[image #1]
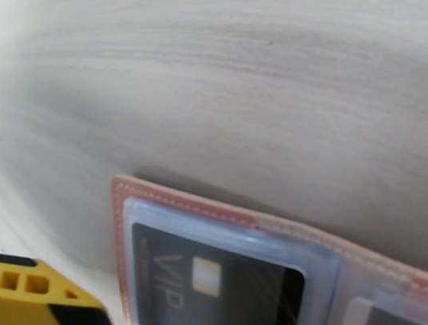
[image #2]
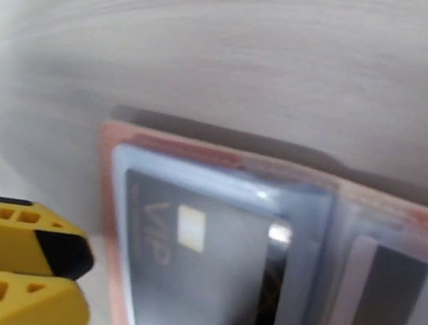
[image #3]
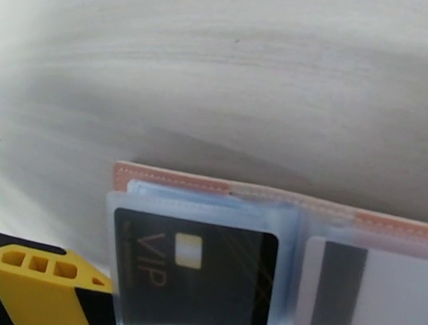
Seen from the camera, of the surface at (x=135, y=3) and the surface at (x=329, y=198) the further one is the surface at (x=135, y=3).
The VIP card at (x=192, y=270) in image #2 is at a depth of 87 mm.
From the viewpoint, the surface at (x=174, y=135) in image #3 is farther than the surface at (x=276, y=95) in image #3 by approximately 24 mm.
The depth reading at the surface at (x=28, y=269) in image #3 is 110 mm.
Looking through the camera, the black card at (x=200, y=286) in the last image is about 101 mm away.
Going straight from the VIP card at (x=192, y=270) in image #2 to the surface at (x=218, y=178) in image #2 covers 28 mm.
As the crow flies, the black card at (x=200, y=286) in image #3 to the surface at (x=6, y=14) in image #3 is 274 mm.
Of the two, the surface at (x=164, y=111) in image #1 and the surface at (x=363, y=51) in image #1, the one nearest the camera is the surface at (x=363, y=51) in image #1.
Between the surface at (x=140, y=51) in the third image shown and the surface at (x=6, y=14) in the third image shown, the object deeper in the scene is the surface at (x=6, y=14) in the third image shown.
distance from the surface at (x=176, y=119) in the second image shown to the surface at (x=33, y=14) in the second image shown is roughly 140 mm
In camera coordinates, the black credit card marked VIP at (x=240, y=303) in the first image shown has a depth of 86 mm.
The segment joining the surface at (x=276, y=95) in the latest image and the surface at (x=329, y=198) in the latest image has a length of 36 mm.
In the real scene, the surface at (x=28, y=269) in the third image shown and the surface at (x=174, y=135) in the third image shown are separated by 78 mm, point to point.
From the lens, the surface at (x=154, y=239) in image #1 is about 102 mm away.
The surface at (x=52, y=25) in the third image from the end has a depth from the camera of 145 mm.
